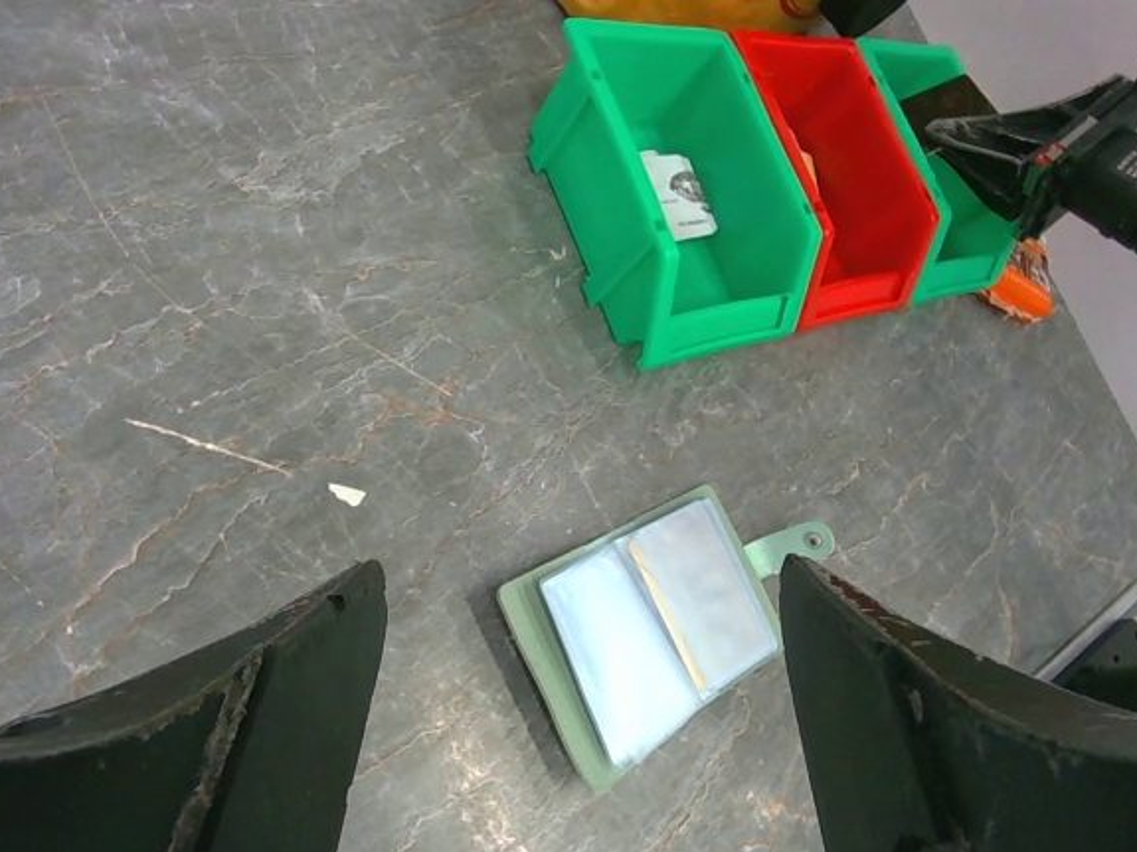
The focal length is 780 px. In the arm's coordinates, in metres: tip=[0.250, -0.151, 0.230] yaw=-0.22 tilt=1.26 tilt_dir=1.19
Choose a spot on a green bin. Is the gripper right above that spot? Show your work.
Green bin: pixel (669, 89)
Where the gripper would land: (362, 685)
Offset right in the image ≈ 0.142 m
Offset up in the image ≈ 0.359 m
Image right, in the arm's axes = (cos(yaw), sin(yaw)) = (cos(-0.22), sin(-0.22)) = (0.976, -0.218)
Image up, in the arm's axes = (-sin(yaw), cos(yaw)) = (0.218, 0.976)
Move = offset right · image right + offset up · image up = 0.142 · (0.976, -0.218) + 0.359 · (0.218, 0.976) = (0.217, 0.319) m
Goal = tip + move = (0.250, -0.151) + (0.217, 0.319) = (0.467, 0.168) m
Length of the move = √(0.217² + 0.319²) = 0.386 m
Lined up (within 0.02 m)? 0.386 ≥ 0.02, so no
